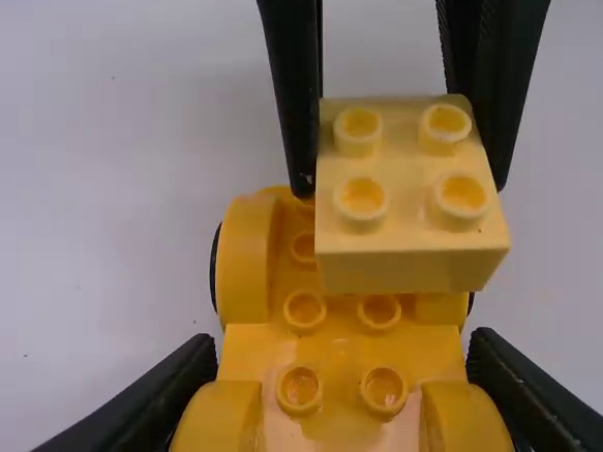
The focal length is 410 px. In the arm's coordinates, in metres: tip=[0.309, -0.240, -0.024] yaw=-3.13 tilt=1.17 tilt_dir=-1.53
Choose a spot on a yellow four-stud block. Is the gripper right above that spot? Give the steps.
Yellow four-stud block: at (412, 177)
Where the gripper would land: (341, 354)
Gap right in the image: about 0.016 m
Gap up in the image: about 0.017 m
Image right, in the arm's axes = (cos(yaw), sin(yaw)) = (cos(-3.13), sin(-3.13)) = (-1.000, -0.012)
Image up, in the arm's axes = (-sin(yaw), cos(yaw)) = (0.012, -1.000)
Move = gap right * image right + gap up * image up = 0.016 * (-1.000, -0.012) + 0.017 * (0.012, -1.000) = (-0.016, -0.017) m
Goal = tip + move = (0.309, -0.240) + (-0.016, -0.017) = (0.293, -0.257) m
Distance to move = sqrt((-0.016)^2 + (-0.017)^2) = 0.023 m
Lined up (within 0.02 m)? 0.023 >= 0.02, so no
